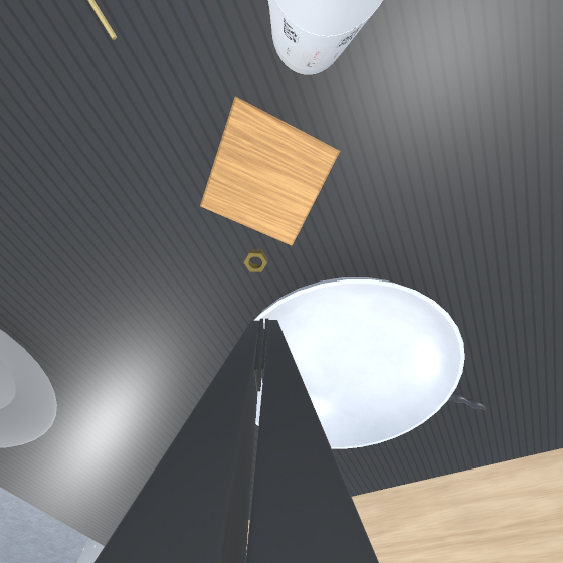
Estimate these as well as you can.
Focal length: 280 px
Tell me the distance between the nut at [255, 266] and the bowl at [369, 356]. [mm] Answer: 144 mm or so.
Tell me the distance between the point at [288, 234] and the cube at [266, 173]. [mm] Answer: 35 mm or so.
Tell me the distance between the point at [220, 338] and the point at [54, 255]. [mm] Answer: 152 mm or so.
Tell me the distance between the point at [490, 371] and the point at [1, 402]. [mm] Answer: 521 mm or so.
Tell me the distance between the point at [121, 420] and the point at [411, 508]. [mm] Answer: 471 mm or so.
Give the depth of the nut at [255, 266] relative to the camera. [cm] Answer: Looks like 23 cm.
